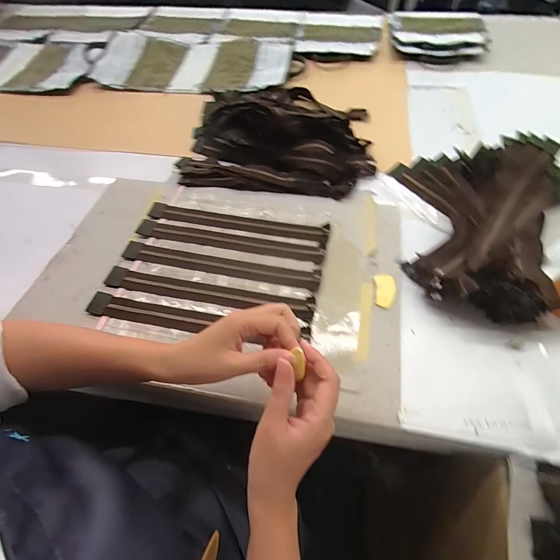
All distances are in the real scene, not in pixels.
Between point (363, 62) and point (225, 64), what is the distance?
0.355 meters

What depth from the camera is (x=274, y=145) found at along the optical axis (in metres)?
0.596

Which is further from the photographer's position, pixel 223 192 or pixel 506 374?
pixel 223 192

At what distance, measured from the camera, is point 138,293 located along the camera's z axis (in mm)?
469

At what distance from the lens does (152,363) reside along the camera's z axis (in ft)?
0.997

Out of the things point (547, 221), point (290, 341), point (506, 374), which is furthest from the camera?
point (547, 221)

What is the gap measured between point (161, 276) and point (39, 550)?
33.9cm

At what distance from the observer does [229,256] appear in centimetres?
50.8

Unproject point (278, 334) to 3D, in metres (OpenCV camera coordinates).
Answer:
(-0.002, 0.052, 0.300)

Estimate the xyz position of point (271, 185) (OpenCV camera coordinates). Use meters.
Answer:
(-0.016, -0.175, 0.581)

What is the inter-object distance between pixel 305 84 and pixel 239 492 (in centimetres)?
83.2

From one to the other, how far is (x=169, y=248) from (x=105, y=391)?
0.259m

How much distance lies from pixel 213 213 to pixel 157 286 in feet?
0.541

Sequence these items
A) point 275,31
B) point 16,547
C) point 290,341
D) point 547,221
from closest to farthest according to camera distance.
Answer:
1. point 16,547
2. point 290,341
3. point 547,221
4. point 275,31

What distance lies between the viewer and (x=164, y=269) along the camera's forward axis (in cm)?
49.2

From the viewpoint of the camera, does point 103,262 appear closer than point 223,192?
Yes

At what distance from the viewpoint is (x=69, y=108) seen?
76.7 centimetres

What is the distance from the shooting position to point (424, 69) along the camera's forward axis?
779 millimetres

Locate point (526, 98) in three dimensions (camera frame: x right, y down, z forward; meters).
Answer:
(0.579, -0.426, 0.743)

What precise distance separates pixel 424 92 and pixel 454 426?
740 mm

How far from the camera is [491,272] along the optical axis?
1.293 ft

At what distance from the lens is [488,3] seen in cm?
145.9

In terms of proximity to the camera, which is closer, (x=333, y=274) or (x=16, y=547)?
(x=16, y=547)
